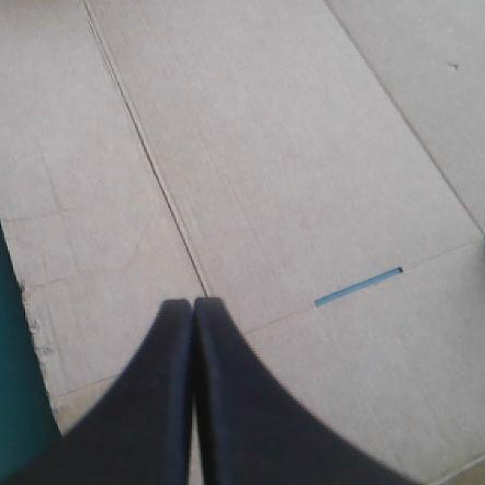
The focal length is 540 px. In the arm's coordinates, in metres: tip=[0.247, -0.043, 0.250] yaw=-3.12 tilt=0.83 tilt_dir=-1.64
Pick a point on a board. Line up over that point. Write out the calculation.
Board: pixel (280, 156)
Spot straight below the gripper: (162, 412)
Gap right in the picture ≈ 0.077 m
Gap up in the picture ≈ 0.154 m
Picture right, in the arm's axes = (cos(yaw), sin(yaw)) = (cos(-3.12), sin(-3.12)) = (-1.000, -0.022)
Picture up, in the arm's axes = (-sin(yaw), cos(yaw)) = (0.022, -1.000)
Move = gap right × picture right + gap up × picture up = 0.077 × (-1.000, -0.022) + 0.154 × (0.022, -1.000) = (-0.074, -0.156) m
Goal = tip + move = (0.247, -0.043) + (-0.074, -0.156) = (0.173, -0.199) m
Distance to move = √((-0.074)² + (-0.156)²) = 0.173 m
Lined up before the move (within 0.02 m)? 0.173 ≥ 0.02, so no
